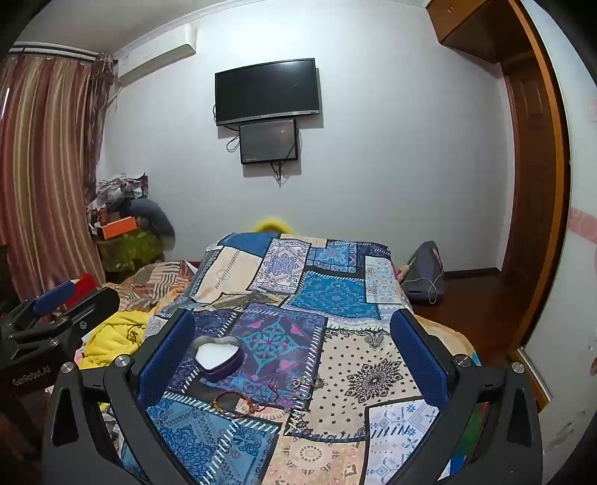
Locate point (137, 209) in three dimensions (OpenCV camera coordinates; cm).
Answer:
(-117.9, -28.7, 146.2)

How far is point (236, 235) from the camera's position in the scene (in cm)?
100.7

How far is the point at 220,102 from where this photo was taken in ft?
4.44

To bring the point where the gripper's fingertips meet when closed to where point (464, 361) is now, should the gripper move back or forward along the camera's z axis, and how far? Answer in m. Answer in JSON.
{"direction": "back", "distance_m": 0.068}

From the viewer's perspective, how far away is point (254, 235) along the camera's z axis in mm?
1019

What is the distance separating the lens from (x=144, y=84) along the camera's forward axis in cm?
137.8

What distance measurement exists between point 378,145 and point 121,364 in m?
1.68

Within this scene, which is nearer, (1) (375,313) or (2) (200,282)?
(1) (375,313)

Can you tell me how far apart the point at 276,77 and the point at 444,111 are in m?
1.27

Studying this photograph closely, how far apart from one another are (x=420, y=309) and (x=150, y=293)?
1652 mm

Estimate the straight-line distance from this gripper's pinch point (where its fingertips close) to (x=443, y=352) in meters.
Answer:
0.08

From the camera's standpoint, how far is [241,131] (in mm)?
1417

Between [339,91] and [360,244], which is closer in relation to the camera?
[360,244]

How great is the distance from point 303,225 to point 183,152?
1120mm

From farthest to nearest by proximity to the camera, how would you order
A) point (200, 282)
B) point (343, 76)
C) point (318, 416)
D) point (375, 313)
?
point (343, 76)
point (200, 282)
point (375, 313)
point (318, 416)

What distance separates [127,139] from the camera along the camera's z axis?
5.145 feet

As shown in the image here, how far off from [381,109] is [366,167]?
0.45 metres

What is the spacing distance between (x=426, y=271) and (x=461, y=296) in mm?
456

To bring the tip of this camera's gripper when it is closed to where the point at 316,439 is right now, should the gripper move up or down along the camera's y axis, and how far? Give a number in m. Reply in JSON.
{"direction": "down", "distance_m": 0.242}

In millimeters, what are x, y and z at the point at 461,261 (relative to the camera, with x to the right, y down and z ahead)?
(1482, 131, 1601)

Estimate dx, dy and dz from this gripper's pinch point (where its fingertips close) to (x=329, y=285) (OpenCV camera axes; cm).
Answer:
(13.0, 9.8, 65.4)

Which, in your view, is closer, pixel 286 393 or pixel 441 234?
pixel 286 393

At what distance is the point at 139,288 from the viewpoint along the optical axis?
103.4 cm

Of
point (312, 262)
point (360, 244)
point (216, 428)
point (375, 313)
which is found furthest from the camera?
point (360, 244)

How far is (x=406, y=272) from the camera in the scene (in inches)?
60.22

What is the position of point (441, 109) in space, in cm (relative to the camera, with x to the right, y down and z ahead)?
(112.9, -102.5, 122.2)

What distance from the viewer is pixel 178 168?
1624mm
